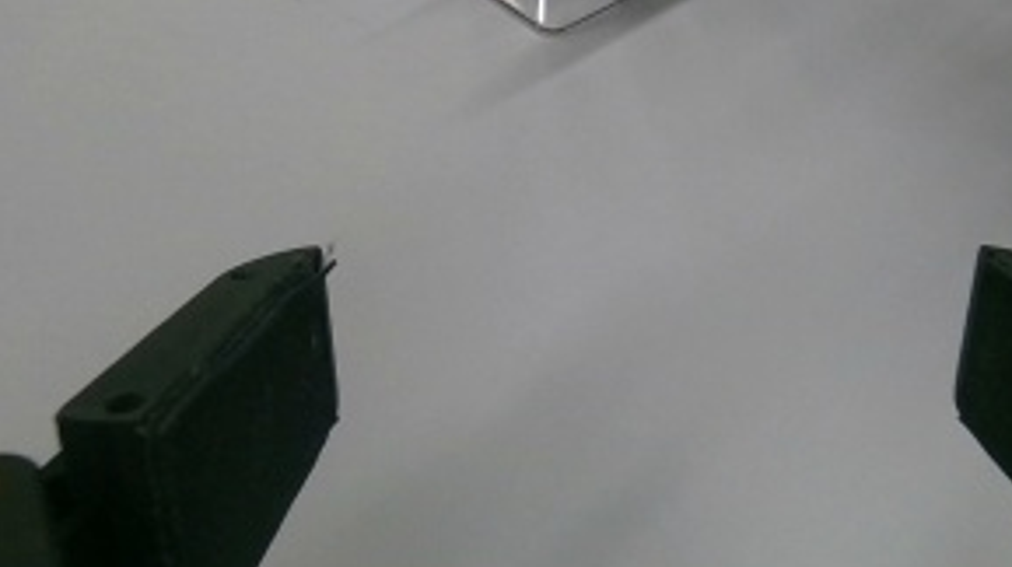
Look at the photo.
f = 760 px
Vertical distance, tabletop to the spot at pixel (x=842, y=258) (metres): 0.000
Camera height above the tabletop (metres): 0.180
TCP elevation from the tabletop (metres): 0.091
